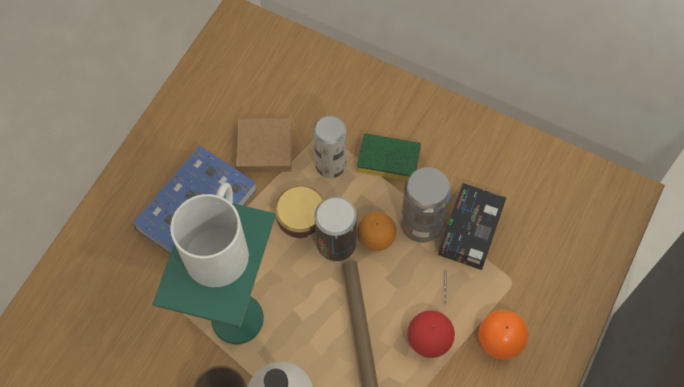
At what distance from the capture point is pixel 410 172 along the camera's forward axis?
1.603 meters

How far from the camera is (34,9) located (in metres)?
2.582

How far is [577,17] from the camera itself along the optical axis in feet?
5.063

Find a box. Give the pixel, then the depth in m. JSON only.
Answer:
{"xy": [472, 226], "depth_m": 1.547}

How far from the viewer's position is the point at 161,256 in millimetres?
1574

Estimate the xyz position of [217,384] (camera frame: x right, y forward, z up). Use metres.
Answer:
(-0.193, 1.466, -0.297)

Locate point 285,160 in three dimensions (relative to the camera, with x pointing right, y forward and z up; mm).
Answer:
(-96, 1617, 56)

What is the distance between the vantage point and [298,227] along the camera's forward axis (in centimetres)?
155.3

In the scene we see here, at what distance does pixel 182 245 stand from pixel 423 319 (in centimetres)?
41.9

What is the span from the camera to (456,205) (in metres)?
1.563

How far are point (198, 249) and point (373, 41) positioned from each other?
790 mm

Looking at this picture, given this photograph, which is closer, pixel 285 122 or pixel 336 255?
pixel 336 255

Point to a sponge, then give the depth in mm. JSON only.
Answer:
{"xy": [388, 156], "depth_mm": 1617}

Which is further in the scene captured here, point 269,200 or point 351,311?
point 269,200

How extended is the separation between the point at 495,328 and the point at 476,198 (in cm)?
23.2

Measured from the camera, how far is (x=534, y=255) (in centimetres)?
157.0

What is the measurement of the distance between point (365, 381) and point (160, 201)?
457 millimetres

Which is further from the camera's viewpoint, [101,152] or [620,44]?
[101,152]

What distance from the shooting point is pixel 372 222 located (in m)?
1.530
